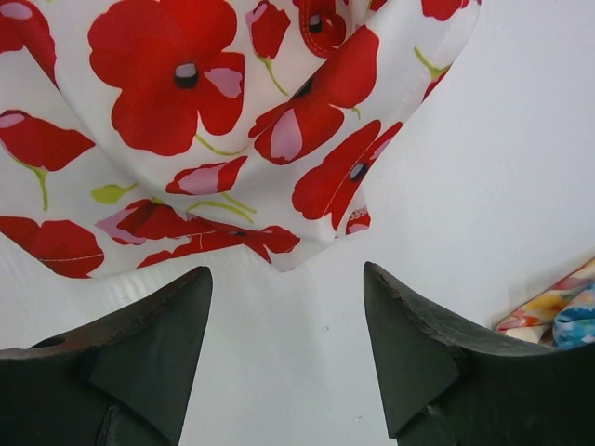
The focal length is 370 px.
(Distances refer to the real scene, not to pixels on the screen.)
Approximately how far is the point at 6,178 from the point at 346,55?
0.149m

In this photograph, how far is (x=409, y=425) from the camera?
8.8cm

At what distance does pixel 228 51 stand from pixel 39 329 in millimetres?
176

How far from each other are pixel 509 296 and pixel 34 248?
329 mm

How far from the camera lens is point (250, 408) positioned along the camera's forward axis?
251 mm

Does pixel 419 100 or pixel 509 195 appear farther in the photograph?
pixel 509 195

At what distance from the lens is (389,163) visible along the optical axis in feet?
0.769

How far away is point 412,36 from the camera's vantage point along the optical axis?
13.7 cm

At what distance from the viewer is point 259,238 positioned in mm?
198

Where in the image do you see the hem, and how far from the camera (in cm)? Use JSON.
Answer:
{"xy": [307, 223], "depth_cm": 17.7}

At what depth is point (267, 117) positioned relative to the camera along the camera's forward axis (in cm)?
15.8

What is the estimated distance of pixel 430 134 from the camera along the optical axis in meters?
0.238

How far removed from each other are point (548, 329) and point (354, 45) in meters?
0.288

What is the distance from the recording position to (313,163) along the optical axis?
0.151 m

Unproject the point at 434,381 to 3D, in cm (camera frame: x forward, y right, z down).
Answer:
(7.1, 2.6, 3.0)

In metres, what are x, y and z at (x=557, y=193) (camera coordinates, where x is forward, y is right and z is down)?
(0.287, 0.203, -0.025)

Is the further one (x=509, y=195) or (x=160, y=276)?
(x=509, y=195)

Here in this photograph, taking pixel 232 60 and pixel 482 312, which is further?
pixel 482 312
